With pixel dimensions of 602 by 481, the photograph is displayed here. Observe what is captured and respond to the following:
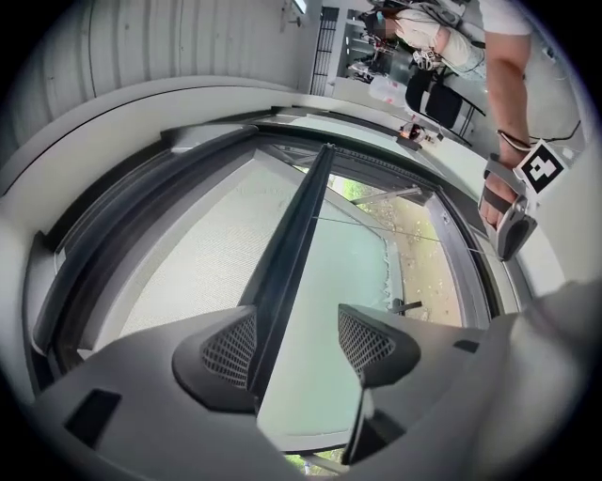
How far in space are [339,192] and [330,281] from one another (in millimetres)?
398

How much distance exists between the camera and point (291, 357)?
0.255 meters

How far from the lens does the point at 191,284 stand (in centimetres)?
24.8

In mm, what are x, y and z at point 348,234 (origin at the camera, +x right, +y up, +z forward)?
(199, 20, 553)

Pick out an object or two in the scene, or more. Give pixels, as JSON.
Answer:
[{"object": "slim dark bar", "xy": [287, 263]}]

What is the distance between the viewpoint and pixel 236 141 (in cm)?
38.0

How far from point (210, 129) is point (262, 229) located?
603mm

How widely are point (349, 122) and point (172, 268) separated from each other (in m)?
2.290

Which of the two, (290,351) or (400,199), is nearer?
(290,351)

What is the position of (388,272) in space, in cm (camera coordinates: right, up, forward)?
(37.1, -14.0, 52.8)

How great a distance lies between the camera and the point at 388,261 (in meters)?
0.570

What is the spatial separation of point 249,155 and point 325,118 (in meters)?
1.780

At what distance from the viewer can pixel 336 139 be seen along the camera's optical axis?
45.0 centimetres

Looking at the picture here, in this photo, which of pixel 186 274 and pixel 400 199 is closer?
pixel 186 274

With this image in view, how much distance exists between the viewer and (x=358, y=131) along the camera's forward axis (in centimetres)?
139.1

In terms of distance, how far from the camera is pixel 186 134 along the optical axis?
21.53 inches

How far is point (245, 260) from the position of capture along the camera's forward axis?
0.328 metres

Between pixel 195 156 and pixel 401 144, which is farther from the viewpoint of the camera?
pixel 401 144
